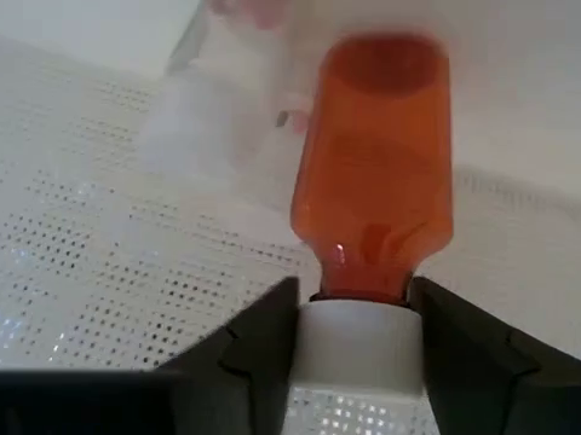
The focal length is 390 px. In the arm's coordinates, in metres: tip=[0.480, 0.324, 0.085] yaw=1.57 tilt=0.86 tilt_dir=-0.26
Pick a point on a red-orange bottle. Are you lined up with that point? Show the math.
Red-orange bottle: at (374, 157)
Spot straight below the gripper: (405, 96)
Error right in the image ≈ -0.004 m
Error up in the image ≈ 0.024 m (as if seen from straight overhead; perspective puts the point's pixel below the landing spot)
Image right, in the arm's axes = (cos(yaw), sin(yaw)) = (cos(1.57), sin(1.57)) = (0.001, 1.000)
Image up, in the arm's axes = (-sin(yaw), cos(yaw)) = (-1.000, 0.001)
Move = error right × image right + error up × image up = -0.004 × (0.001, 1.000) + 0.024 × (-1.000, 0.001) = (-0.024, -0.004) m
Target = tip + move = (0.480, 0.324) + (-0.024, -0.004) = (0.456, 0.320) m
Length of the move = √((-0.024)² + (-0.004)²) = 0.024 m
Lined up (within 0.02 m)? 0.024 ≥ 0.02, so no
